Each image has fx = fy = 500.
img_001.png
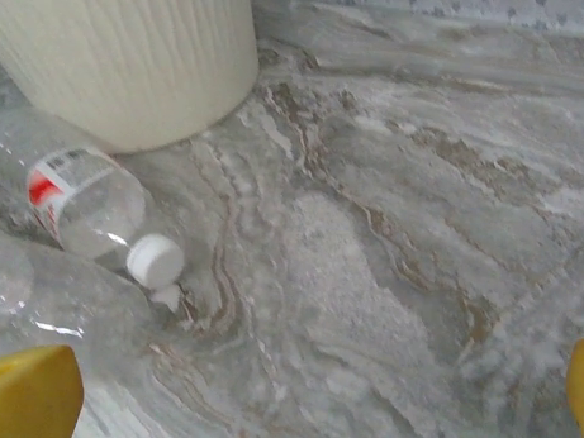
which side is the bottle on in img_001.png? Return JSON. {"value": "left"}
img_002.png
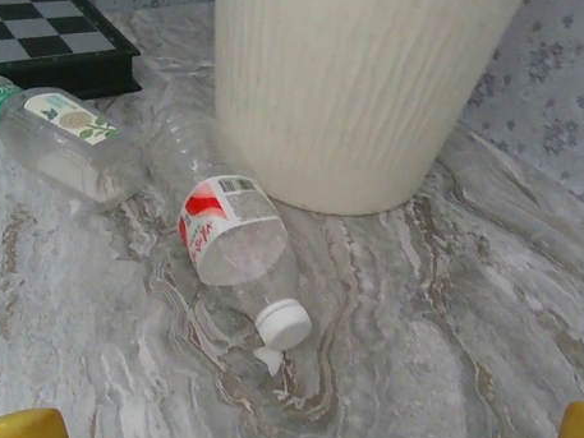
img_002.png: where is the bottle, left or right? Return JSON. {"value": "left"}
